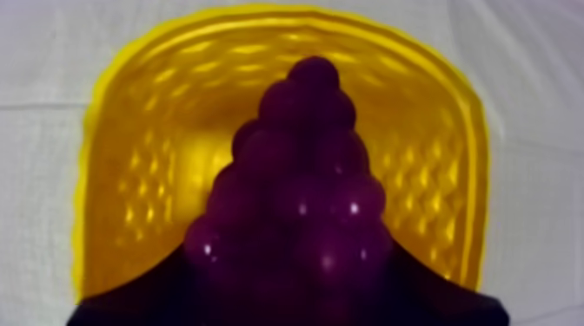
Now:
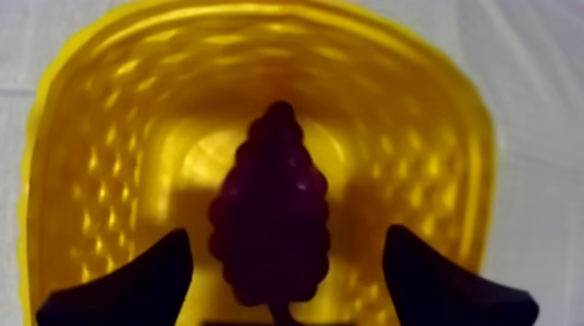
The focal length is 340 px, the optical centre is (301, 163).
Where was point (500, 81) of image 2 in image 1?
[495, 75]
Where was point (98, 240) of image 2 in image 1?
[138, 232]
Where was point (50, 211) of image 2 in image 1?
[101, 201]
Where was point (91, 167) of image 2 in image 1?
[133, 165]
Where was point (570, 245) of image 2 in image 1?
[575, 226]
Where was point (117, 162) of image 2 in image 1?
[154, 161]
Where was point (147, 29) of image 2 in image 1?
[184, 42]
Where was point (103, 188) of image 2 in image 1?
[143, 185]
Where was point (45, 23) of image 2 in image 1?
[73, 42]
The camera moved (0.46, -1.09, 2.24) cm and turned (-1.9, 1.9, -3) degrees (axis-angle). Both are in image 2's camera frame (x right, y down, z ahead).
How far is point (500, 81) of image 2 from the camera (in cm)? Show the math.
In image 1: (495, 75)
Lens distortion: too large to triangulate
Estimated depth ≈ 23.4 cm
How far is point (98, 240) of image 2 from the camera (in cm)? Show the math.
In image 1: (138, 232)
Lens distortion: too large to triangulate
Estimated depth ≈ 14.3 cm
